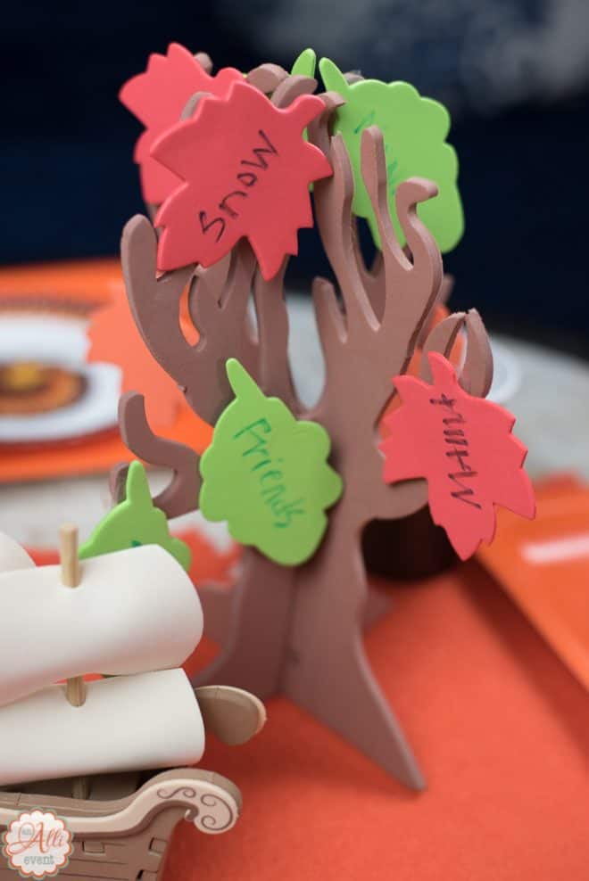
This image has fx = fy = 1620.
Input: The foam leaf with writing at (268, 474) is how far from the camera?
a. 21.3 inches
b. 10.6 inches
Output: a. 21.3 inches
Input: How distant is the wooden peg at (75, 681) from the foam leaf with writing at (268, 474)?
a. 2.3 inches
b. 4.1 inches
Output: b. 4.1 inches
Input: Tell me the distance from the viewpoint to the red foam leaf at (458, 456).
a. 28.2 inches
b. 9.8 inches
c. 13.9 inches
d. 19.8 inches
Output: d. 19.8 inches
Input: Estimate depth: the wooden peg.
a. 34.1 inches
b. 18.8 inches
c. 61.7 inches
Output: b. 18.8 inches
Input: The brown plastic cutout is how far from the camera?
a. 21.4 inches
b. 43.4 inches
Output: a. 21.4 inches
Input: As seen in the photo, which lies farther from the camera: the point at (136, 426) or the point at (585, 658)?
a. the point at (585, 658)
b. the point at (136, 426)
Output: a. the point at (585, 658)
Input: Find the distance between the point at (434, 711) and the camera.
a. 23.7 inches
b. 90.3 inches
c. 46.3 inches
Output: a. 23.7 inches
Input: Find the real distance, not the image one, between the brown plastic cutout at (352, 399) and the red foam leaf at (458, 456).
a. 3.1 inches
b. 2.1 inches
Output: b. 2.1 inches
